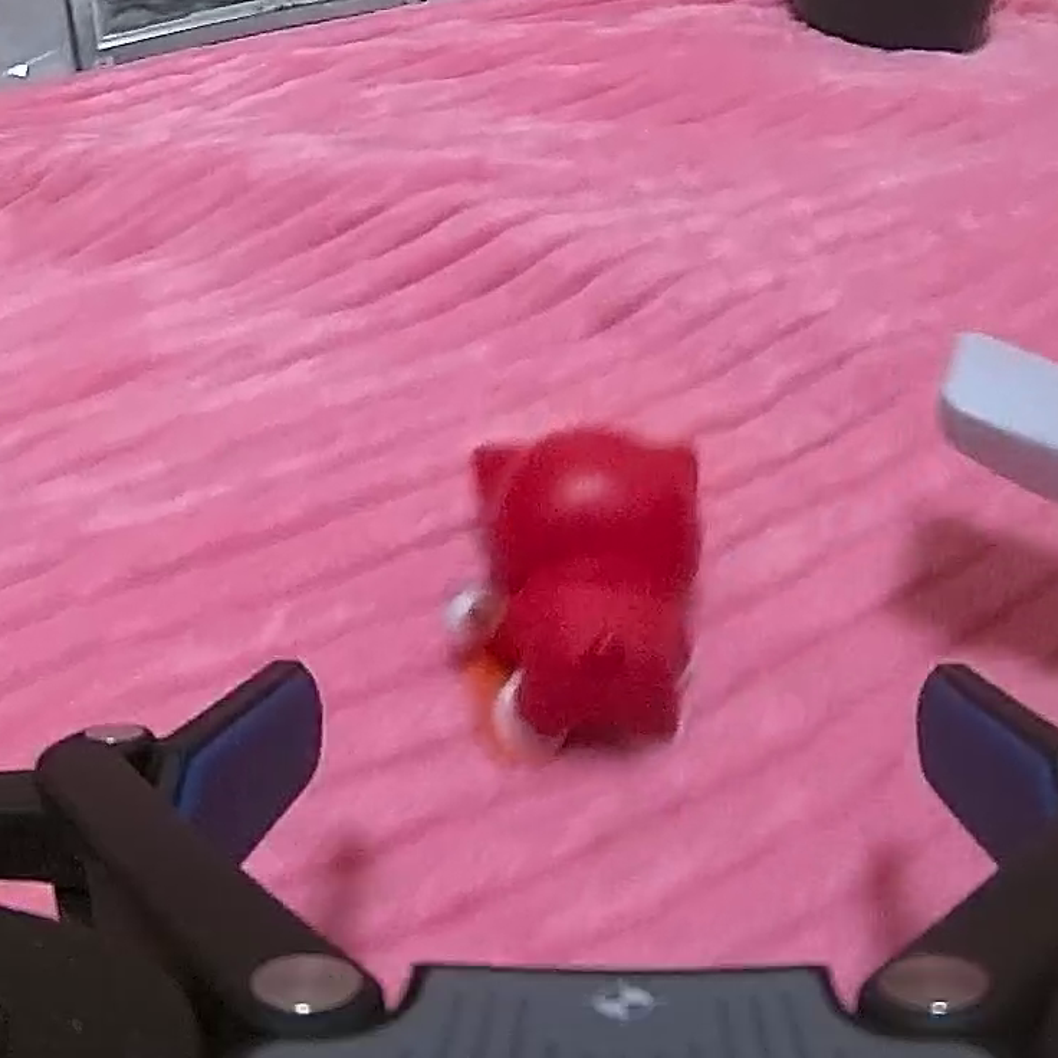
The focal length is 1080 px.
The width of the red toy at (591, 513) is 40 millimetres.
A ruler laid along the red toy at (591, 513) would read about 64 millimetres.
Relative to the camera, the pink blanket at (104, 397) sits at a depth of 277 millimetres.
